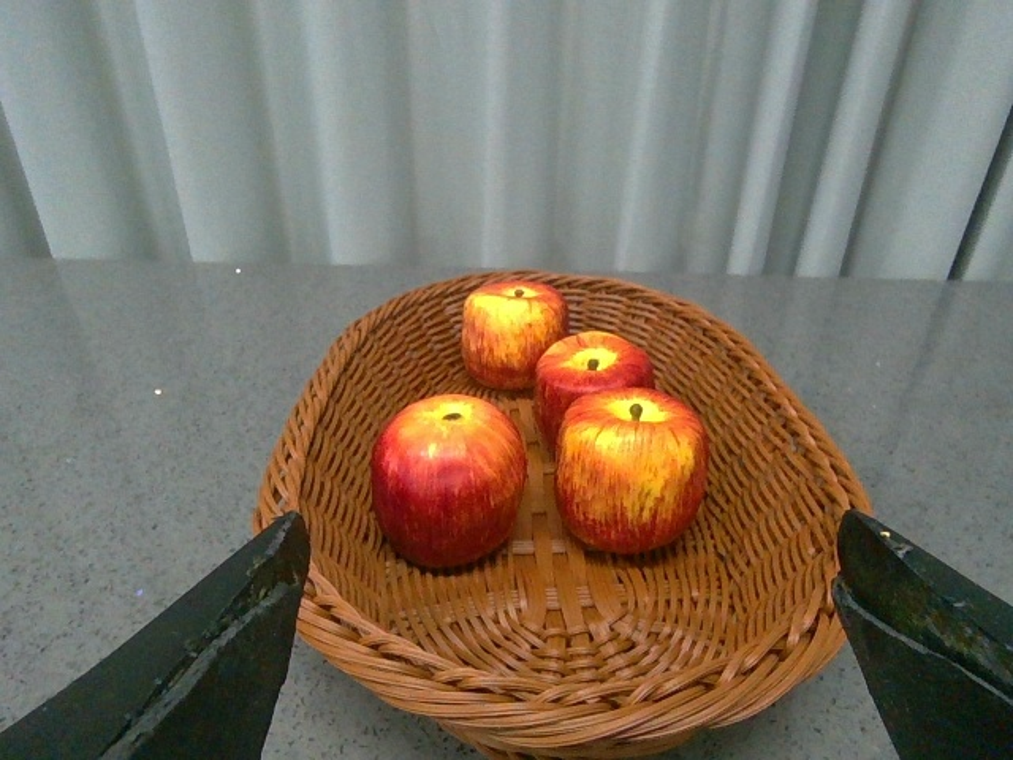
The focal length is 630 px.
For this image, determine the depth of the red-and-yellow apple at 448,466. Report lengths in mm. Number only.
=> 255
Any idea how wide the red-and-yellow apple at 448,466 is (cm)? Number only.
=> 6.4
